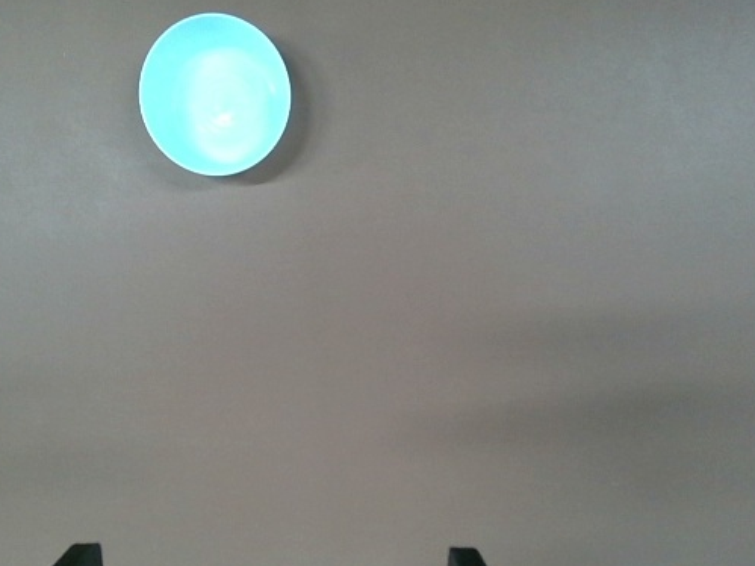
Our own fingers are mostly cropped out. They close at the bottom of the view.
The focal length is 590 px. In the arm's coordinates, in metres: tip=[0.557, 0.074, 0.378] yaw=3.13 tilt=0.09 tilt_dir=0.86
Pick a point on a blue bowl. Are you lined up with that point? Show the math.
Blue bowl: pixel (214, 87)
Where the gripper would land: (328, 335)
Offset right in the picture ≈ -0.091 m
Offset up in the picture ≈ 0.213 m
Picture right, in the arm's axes = (cos(yaw), sin(yaw)) = (cos(3.13), sin(3.13)) = (-1.000, 0.012)
Picture up, in the arm's axes = (-sin(yaw), cos(yaw)) = (-0.012, -1.000)
Move = offset right × picture right + offset up × picture up = -0.091 × (-1.000, 0.012) + 0.213 × (-0.012, -1.000) = (0.088, -0.214) m
Target = tip + move = (0.557, 0.074) + (0.088, -0.214) = (0.645, -0.140) m
Length of the move = √(0.088² + (-0.214)²) = 0.231 m
Lined up (within 0.02 m)? 0.231 ≥ 0.02, so no
